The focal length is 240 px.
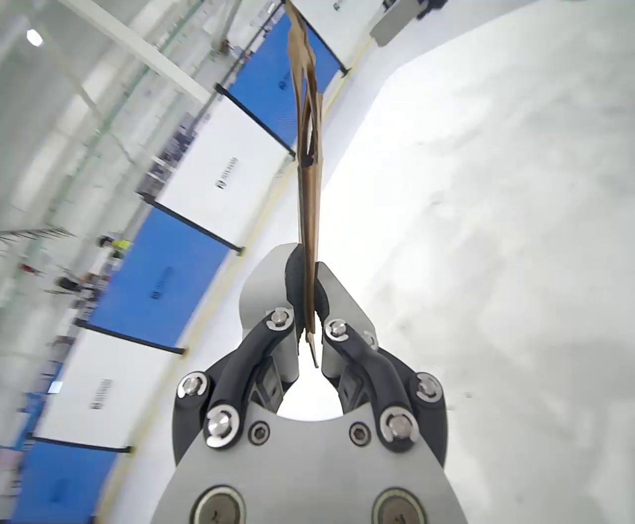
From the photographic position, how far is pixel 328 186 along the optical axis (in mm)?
576

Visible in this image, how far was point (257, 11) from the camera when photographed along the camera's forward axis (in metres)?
5.707

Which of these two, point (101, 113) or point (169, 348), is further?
point (101, 113)

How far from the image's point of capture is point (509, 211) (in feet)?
0.808

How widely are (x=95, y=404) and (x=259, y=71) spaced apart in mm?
4173

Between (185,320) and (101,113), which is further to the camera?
(101,113)

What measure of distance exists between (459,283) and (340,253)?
0.700 feet

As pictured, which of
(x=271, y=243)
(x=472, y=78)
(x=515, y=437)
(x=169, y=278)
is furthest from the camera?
(x=169, y=278)

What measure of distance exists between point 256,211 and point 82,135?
16.036ft

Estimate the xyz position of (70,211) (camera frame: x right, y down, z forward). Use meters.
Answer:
(-5.018, -1.193, 4.679)

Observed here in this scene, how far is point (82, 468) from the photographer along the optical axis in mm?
2411

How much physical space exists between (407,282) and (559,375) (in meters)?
0.166

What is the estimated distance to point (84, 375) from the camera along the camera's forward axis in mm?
2353

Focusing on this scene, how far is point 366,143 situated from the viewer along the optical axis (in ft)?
1.738

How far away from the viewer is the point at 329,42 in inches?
114.50

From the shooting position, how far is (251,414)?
0.223 ft

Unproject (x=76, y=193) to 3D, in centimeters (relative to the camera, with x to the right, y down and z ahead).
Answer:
(-491.3, -158.8, 471.3)

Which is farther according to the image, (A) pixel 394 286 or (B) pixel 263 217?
(B) pixel 263 217

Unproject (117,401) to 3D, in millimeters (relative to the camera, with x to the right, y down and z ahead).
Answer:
(-2188, 1516, 2561)

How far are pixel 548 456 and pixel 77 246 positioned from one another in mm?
6712

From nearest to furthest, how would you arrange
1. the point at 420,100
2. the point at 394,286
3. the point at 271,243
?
the point at 394,286 < the point at 420,100 < the point at 271,243

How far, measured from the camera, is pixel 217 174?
2583 mm

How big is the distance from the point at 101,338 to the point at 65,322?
2.725 metres
